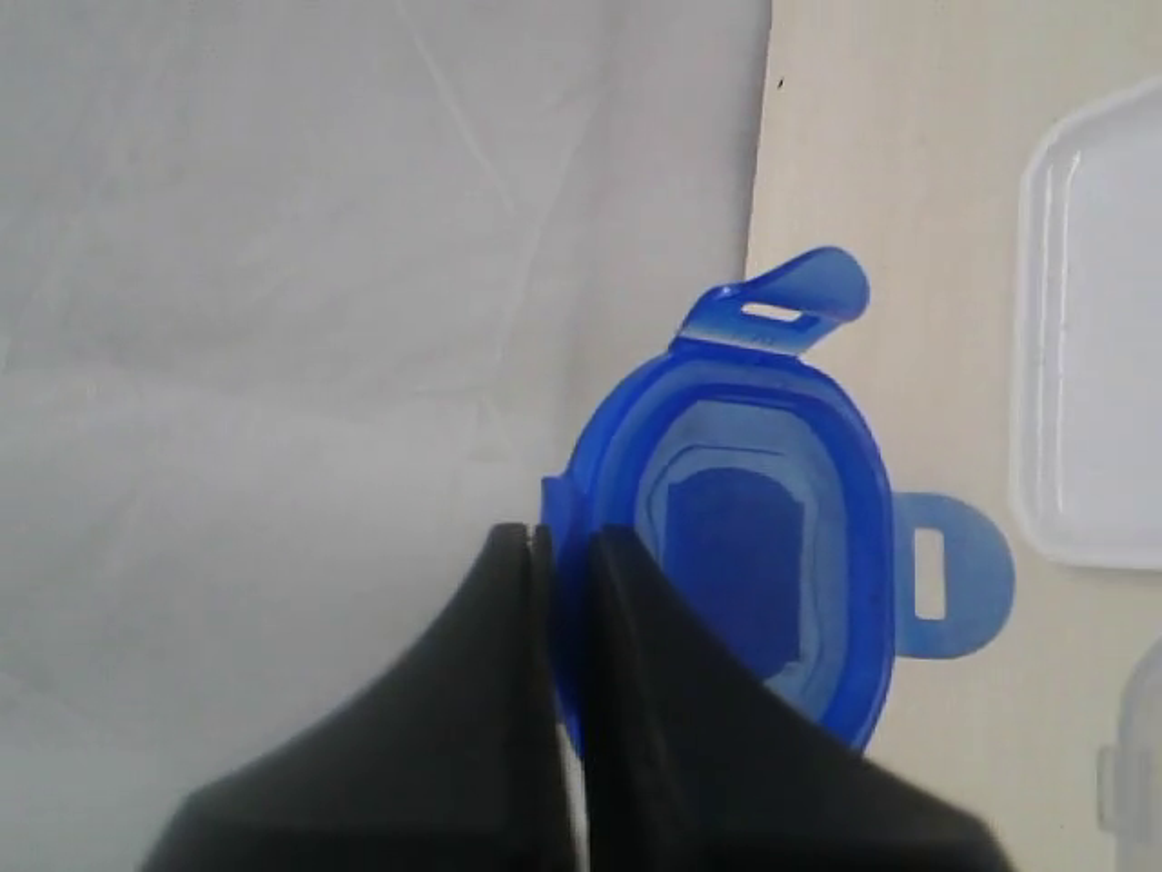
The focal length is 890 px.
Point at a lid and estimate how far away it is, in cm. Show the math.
Location: (1086, 362)
Opposite edges: (1085, 109), (1085, 564)
Size in pixels = 564 - 109 = 455 px
Actual size ≈ 19.4 cm
Distance from the camera = focal length · actual size / size in pixels = 890 · 19.4 / 455 = 37.9 cm
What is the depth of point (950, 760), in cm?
41.5
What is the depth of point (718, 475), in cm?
16.3
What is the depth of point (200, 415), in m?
0.51
